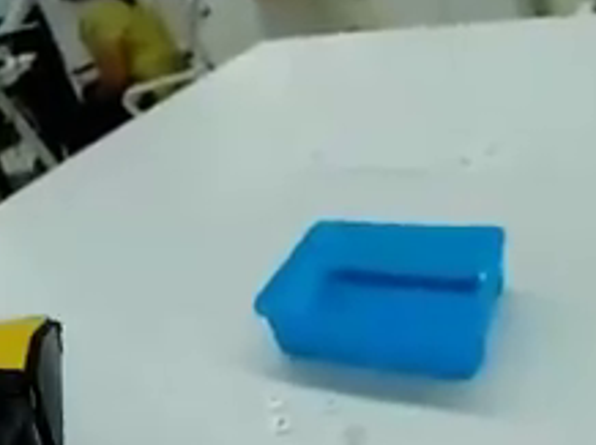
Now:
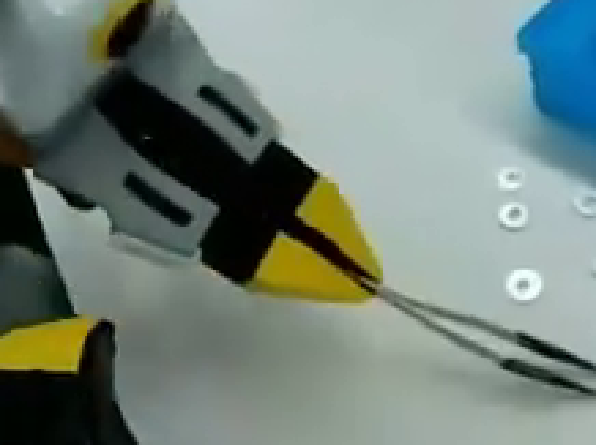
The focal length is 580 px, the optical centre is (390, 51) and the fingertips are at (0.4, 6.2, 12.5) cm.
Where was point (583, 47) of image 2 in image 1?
[308, 301]
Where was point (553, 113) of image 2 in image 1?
[293, 350]
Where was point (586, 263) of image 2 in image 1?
[339, 441]
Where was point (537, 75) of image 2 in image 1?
[275, 327]
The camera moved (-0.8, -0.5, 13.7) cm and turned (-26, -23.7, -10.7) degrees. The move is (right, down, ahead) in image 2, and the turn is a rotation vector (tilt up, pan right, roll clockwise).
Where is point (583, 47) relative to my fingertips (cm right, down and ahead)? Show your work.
In image 1: (308, 301)
Lens distortion: too large to triangulate
Depth ≈ 34.4 cm
Right of the camera ≈ 11.9 cm
Down from the camera ≈ -0.2 cm
Offset = (right, down, depth) − fingertips = (11.9, -0.2, 34.4) − (0.4, 6.2, 12.5) = (11.5, -6.4, 21.9) cm
Is that point where the fingertips would close? no
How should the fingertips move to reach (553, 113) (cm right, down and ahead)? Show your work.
In image 1: (293, 350)
Lens distortion: too large to triangulate
Depth ≈ 31.2 cm
Right of the camera ≈ 9.1 cm
Down from the camera ≈ 3.4 cm
Offset = (right, down, depth) − fingertips = (9.1, 3.4, 31.2) − (0.4, 6.2, 12.5) = (8.7, -2.8, 18.7) cm
Is that point where the fingertips would close? no
